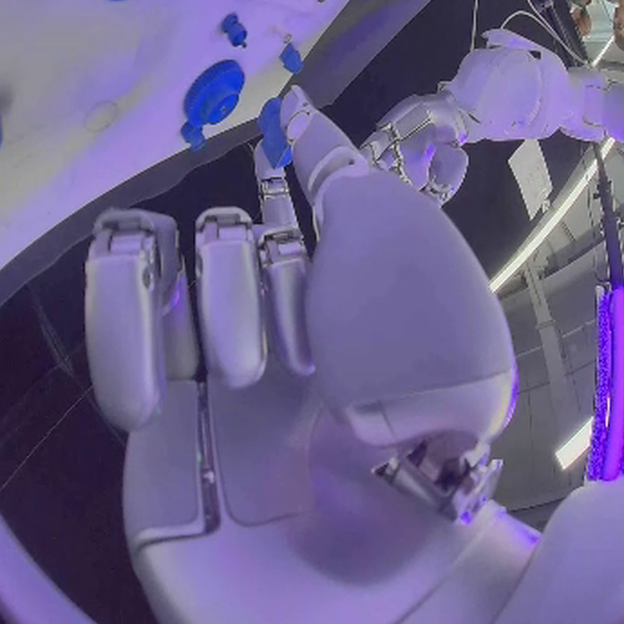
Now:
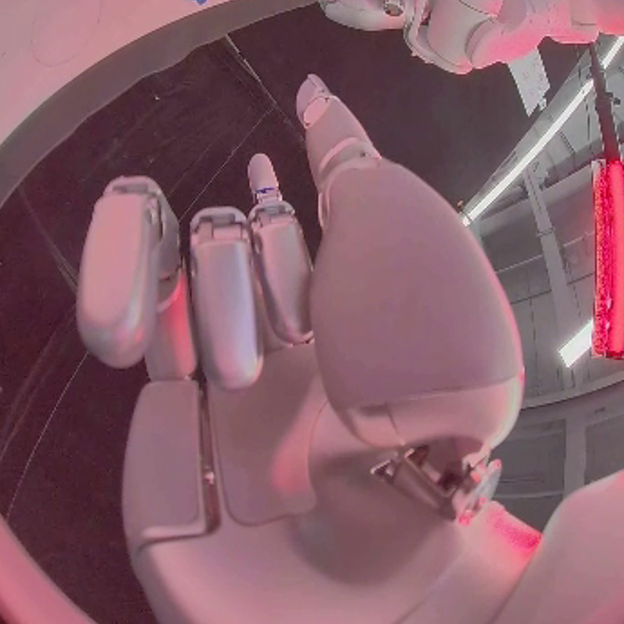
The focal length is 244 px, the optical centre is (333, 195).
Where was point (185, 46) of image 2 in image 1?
[182, 170]
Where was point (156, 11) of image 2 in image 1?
[146, 154]
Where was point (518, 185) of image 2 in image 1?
[517, 275]
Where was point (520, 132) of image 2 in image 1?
[521, 234]
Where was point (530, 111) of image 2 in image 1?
[533, 213]
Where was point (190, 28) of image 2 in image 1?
[188, 156]
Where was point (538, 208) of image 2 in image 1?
[537, 300]
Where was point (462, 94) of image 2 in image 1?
[466, 200]
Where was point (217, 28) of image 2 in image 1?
[219, 148]
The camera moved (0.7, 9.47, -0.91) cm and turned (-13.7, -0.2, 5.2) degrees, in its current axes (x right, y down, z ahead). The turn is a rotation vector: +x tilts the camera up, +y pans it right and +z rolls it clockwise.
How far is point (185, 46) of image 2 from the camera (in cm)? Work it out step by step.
Match in image 1: (182, 170)
Lens distortion: too large to triangulate
Depth by eye: about 28.4 cm
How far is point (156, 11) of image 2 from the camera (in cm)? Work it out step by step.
Match in image 1: (146, 154)
Lens distortion: too large to triangulate
Depth by eye: about 18.6 cm
